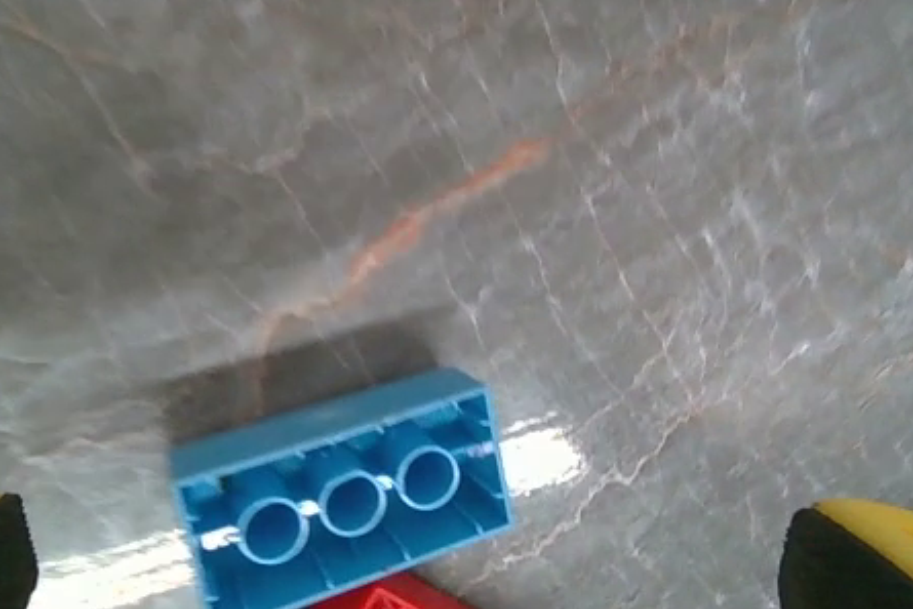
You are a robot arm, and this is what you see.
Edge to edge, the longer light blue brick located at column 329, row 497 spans 3.5 cm.
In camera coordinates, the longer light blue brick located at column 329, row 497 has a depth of 16.0 cm.
